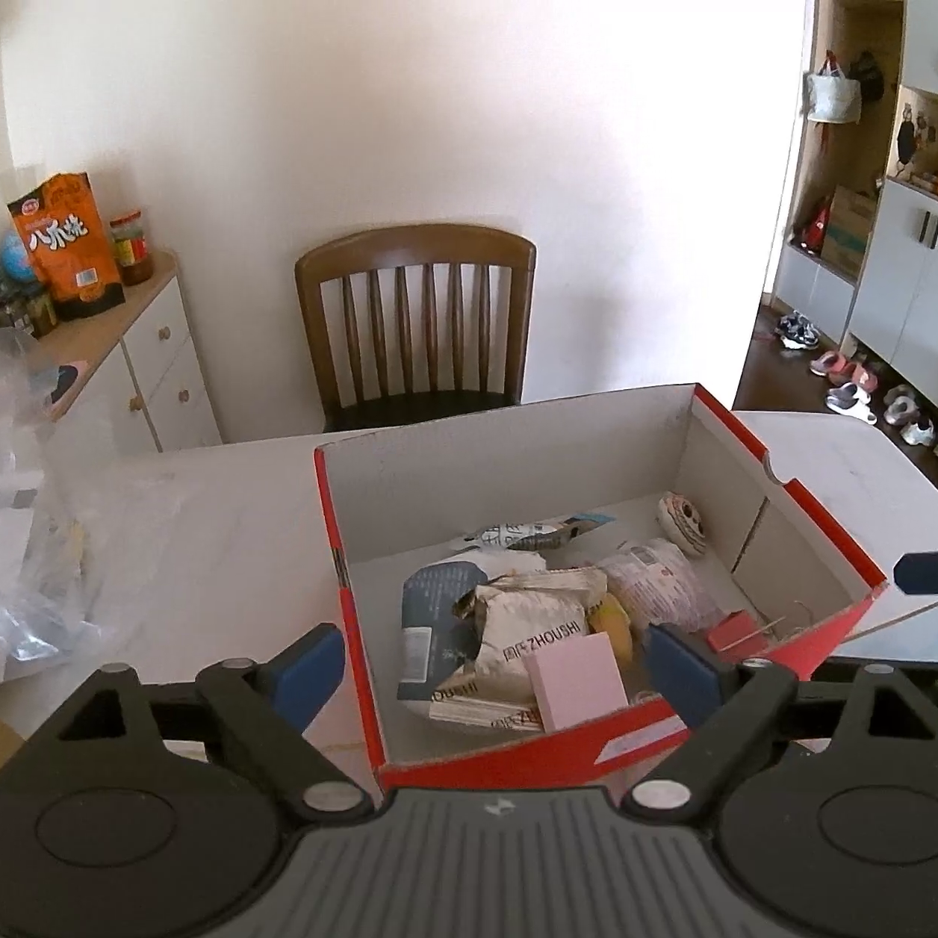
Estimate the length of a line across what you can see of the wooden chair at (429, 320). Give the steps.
Physical size ≈ 44.0 cm
Endpoints: (306, 336), (531, 308)
Size in pixels = √((531 - 306)² + (336 - 308)²) = 227 px
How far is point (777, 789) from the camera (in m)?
0.056
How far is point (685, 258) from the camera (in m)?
1.102
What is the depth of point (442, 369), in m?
1.163
